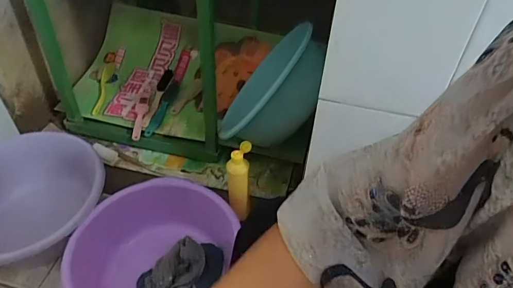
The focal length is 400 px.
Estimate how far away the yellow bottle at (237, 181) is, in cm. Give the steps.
Edges: (244, 140), (241, 221)
True size across the line of sight ≈ 19.5 cm
Size in the image = √((244 - 241)² + (221 - 140)²) = 81 px
Depth = focal length × true size / size in the image = 400 × 19.5 / 81 = 96.3 cm
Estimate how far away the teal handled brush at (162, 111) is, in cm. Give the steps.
Edges: (177, 81), (145, 137)
True size across the line of sight ≈ 20.3 cm
Size in the image = √((177 - 145)² + (137 - 81)²) = 64 px
Depth = focal length × true size / size in the image = 400 × 20.3 / 64 = 126.9 cm
